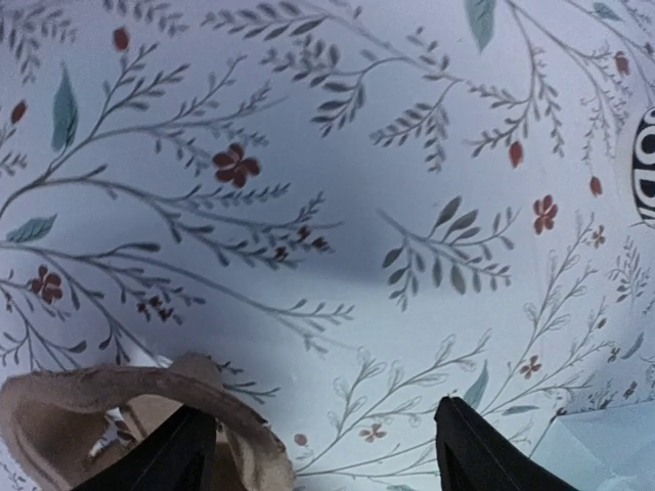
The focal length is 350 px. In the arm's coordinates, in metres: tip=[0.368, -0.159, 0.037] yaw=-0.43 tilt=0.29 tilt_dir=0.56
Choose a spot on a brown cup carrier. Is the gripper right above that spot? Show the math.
Brown cup carrier: at (69, 427)
Spot straight below the gripper: (310, 357)
Error right in the picture ≈ -0.094 m
Error up in the picture ≈ -0.014 m
Picture right, in the arm's axes = (cos(yaw), sin(yaw)) = (cos(-0.43), sin(-0.43)) = (0.909, -0.417)
Picture up, in the arm's axes = (-sin(yaw), cos(yaw)) = (0.417, 0.909)
Move = error right · picture right + error up · picture up = -0.094 · (0.909, -0.417) + (-0.014) · (0.417, 0.909) = (-0.091, 0.026) m
Target = tip + move = (0.368, -0.159) + (-0.091, 0.026) = (0.277, -0.133) m
Distance to move = √((-0.091)² + 0.026²) = 0.095 m
Lined up (within 0.02 m)? 0.095 ≥ 0.02, so no
